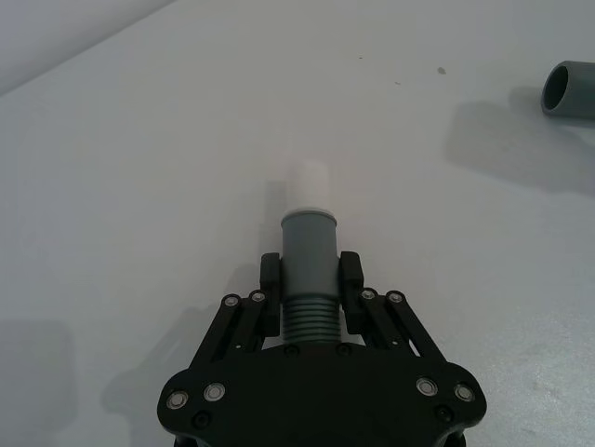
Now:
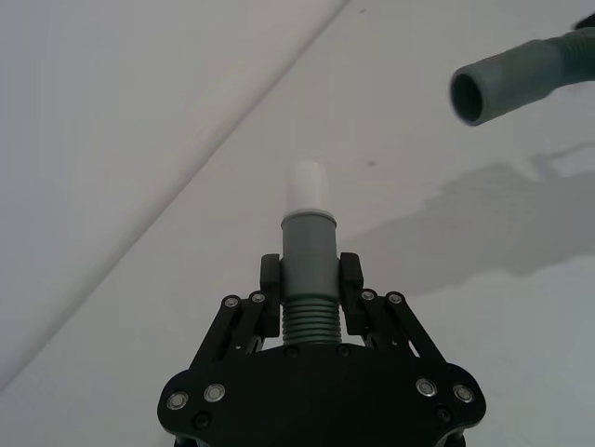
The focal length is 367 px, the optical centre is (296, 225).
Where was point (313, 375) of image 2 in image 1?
on the gripper
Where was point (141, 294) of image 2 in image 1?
[60, 148]
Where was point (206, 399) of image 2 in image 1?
on the gripper
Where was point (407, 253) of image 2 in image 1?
[443, 198]
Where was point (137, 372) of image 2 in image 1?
[29, 252]
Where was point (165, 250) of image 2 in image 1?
[108, 98]
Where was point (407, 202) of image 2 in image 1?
[457, 132]
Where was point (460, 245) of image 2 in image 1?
[514, 207]
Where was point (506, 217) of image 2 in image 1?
[579, 189]
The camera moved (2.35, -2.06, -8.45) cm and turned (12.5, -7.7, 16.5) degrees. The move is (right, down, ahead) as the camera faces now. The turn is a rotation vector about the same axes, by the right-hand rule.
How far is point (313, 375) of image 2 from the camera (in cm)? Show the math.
Match in image 1: it moves with the camera, so can't triangulate
Depth ~ 10.5 cm
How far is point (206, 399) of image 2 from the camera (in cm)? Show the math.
Match in image 1: it moves with the camera, so can't triangulate
Depth ~ 9.6 cm
